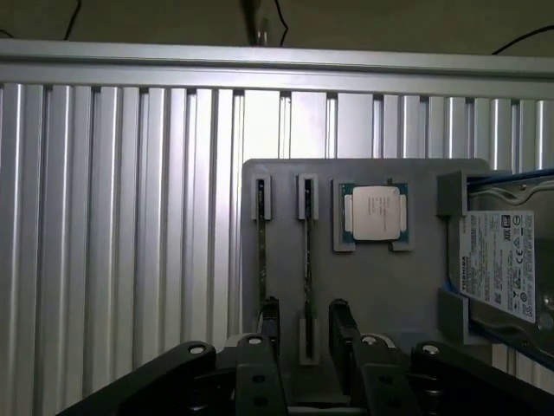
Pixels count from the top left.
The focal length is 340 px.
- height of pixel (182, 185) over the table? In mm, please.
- Relative to the table, the height of pixel (182, 185) is 0 mm.
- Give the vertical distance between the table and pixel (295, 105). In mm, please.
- Measured up from the table, pixel (295, 105) is at 0 mm.
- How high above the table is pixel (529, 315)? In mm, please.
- Pixel (529, 315) is 100 mm above the table.
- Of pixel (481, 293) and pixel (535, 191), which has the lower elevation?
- The one that's lower is pixel (481, 293).
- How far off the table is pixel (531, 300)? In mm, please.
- Relative to the table, the height of pixel (531, 300) is 101 mm.
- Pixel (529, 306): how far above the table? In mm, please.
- Relative to the table, the height of pixel (529, 306) is 100 mm.
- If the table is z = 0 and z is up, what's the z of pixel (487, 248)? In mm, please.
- Relative to the table, the height of pixel (487, 248) is 65 mm.
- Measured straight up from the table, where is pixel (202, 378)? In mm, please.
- Relative to the table, the height of pixel (202, 378) is 190 mm.
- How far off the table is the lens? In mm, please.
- The camera is 284 mm above the table.
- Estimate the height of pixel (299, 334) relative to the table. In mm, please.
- Relative to the table, the height of pixel (299, 334) is 16 mm.
